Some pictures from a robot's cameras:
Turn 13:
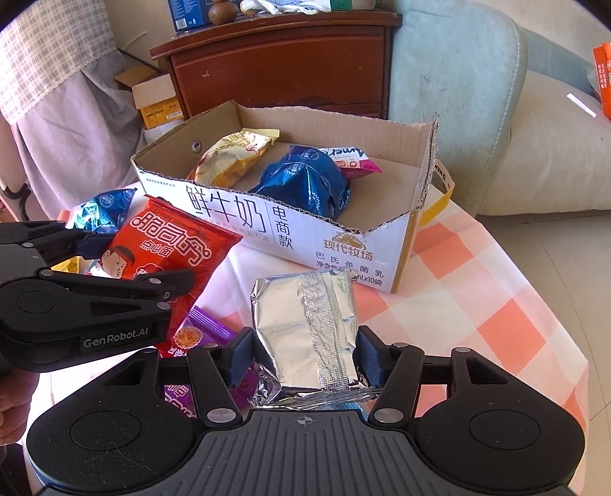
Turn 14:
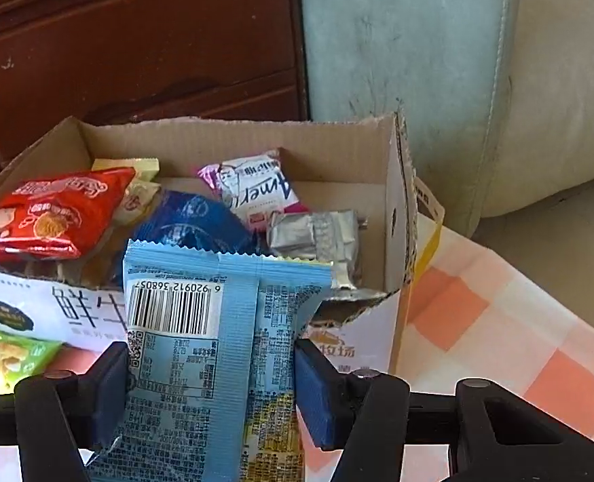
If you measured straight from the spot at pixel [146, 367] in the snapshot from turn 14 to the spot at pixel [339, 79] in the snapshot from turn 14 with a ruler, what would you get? 55.5cm
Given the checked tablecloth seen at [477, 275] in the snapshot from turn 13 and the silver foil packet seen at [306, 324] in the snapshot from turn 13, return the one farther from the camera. the checked tablecloth
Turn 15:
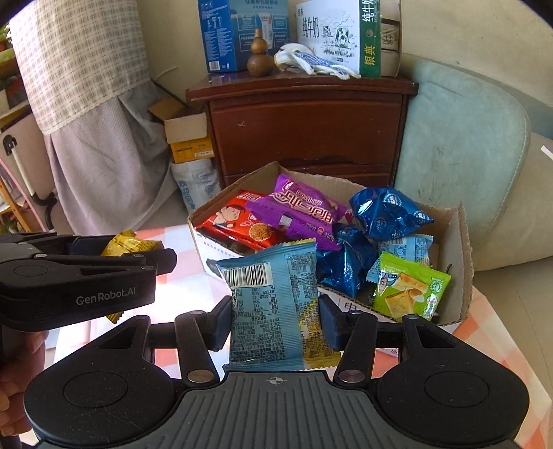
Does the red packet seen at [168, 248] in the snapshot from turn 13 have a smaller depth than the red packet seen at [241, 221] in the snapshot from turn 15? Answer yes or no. yes
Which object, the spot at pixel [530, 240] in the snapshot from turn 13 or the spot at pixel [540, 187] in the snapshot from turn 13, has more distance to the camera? the spot at pixel [530, 240] in the snapshot from turn 13
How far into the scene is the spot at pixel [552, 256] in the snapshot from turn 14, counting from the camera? 76.3cm
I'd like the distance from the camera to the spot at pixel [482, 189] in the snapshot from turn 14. 52.3cm
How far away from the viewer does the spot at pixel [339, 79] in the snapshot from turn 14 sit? 61.9cm
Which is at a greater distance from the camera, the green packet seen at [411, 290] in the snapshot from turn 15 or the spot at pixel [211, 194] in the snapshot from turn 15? the spot at pixel [211, 194] in the snapshot from turn 15
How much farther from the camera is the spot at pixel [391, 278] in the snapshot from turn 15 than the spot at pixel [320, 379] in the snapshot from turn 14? 11.0cm
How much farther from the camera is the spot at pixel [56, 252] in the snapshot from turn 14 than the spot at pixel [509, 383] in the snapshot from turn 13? 20.5cm
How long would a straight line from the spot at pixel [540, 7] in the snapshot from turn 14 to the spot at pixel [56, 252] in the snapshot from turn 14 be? 64.2cm
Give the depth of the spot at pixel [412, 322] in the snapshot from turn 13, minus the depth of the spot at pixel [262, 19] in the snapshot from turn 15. -28.5cm
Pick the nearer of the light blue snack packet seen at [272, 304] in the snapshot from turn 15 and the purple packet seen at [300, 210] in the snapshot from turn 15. the light blue snack packet
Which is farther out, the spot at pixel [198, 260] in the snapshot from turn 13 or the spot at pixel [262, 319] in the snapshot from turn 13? the spot at pixel [198, 260] in the snapshot from turn 13
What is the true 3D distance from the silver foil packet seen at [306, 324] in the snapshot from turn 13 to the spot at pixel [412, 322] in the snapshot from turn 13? 11.9cm
